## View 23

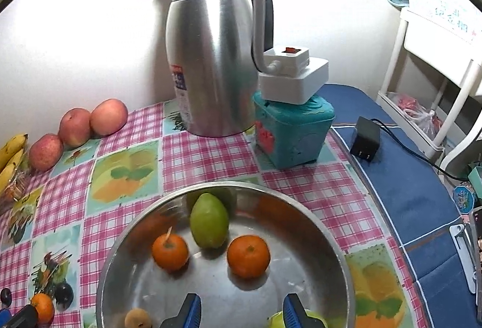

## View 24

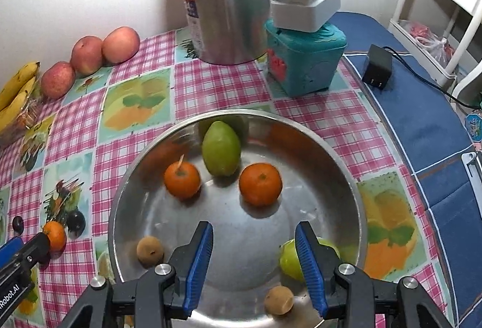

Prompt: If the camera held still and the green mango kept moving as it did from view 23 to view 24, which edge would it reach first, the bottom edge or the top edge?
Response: The top edge.

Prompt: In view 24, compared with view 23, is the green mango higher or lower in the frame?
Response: Higher.

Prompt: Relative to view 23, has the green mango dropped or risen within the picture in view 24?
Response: Risen.

